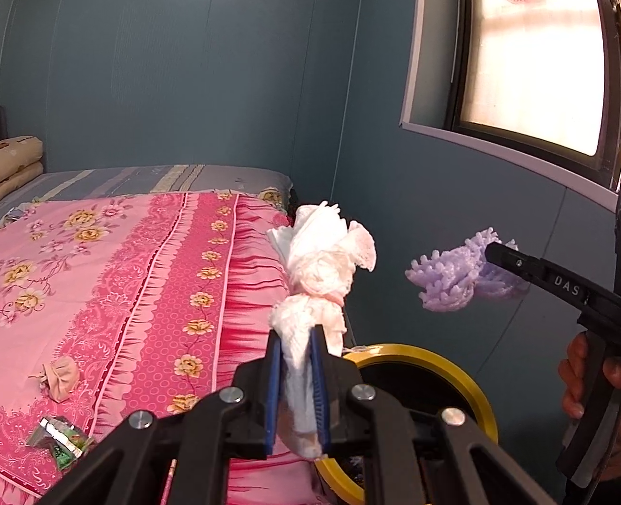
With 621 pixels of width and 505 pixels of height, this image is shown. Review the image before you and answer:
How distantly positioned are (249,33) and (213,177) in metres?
0.897

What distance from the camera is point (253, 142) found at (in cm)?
163.2

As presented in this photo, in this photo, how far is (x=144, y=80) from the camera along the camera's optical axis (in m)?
1.338

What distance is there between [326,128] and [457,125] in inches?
37.29

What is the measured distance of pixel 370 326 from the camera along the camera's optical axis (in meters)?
1.062

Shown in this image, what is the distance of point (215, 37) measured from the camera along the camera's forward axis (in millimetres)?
1297

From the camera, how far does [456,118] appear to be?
83.3 cm

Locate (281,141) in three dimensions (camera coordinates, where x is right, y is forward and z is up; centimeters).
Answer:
(-16.4, 164.9, 66.2)

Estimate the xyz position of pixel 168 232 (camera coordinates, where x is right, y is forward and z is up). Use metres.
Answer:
(-0.416, 0.789, 0.061)

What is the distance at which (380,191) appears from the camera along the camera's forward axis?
1.070 metres

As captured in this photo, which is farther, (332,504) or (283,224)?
(283,224)

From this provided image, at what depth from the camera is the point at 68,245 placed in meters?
0.649

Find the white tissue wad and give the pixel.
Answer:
(322, 265)

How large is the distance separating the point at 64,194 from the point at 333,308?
5.186 ft

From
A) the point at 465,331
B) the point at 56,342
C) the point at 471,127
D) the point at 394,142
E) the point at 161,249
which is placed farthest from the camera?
the point at 394,142

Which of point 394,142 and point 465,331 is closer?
point 465,331

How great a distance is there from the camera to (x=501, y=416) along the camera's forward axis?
385mm

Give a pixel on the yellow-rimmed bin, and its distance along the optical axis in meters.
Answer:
(460, 380), 0.382 meters

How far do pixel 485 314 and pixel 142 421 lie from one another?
1.915 ft
